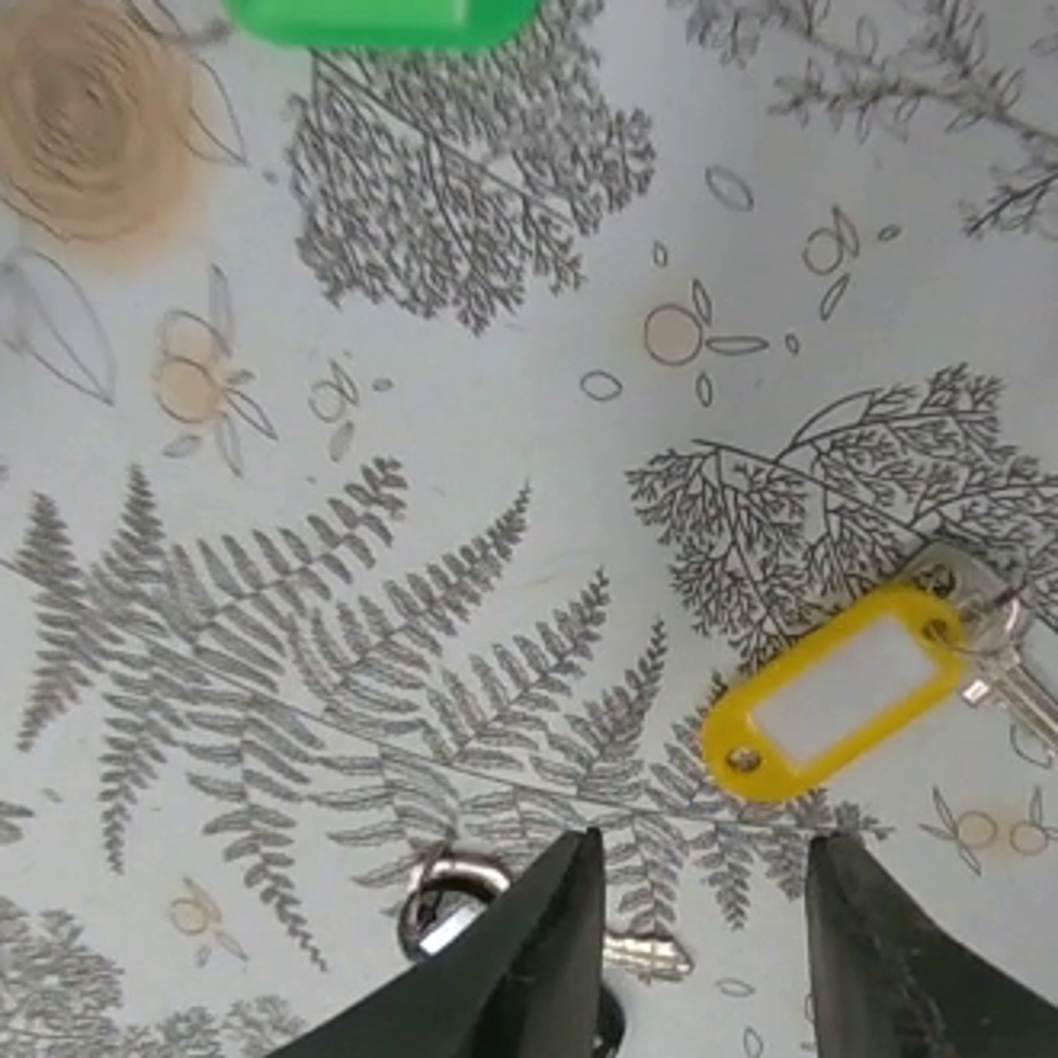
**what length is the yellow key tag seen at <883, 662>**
Roughly 4.8 cm.

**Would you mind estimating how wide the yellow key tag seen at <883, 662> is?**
Roughly 2.1 cm.

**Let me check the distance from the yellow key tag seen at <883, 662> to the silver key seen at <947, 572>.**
Roughly 1.8 cm.

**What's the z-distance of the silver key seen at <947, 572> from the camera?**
Roughly 19.9 cm.

